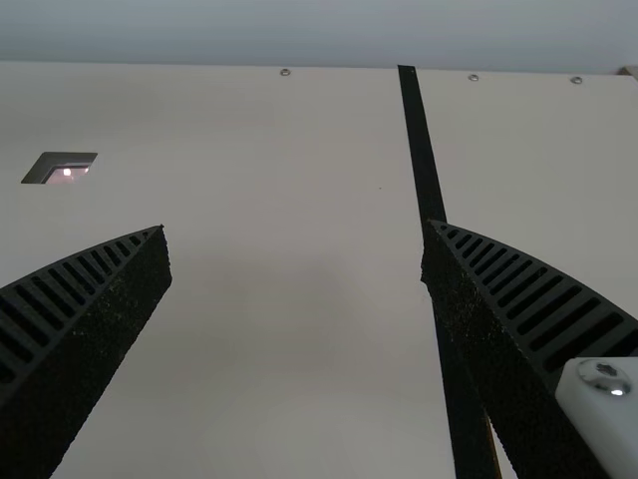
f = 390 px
- Need the farther of the spot at pixel 62,275 and the black strip @ 423,160 from the camera.
- The black strip @ 423,160 is further away.
- Report the depth value at the spot at pixel 81,97. A rough figure will do.
- Roughly 50 cm.
- Give me the depth of the spot at pixel 508,132. A rough figure will do.
- I'd estimate 46 cm.
- I'm trying to figure out if the spot at pixel 168,359 or the spot at pixel 103,102 is closer to the camera. Which?
- The spot at pixel 168,359 is nearer the lens.
- For this image, determine the depth of the spot at pixel 332,319. A rough figure will do.
- Looks like 31 cm.
- Estimate the camera's range to the spot at pixel 105,413. A rough figure will do.
- It's 26 cm away.
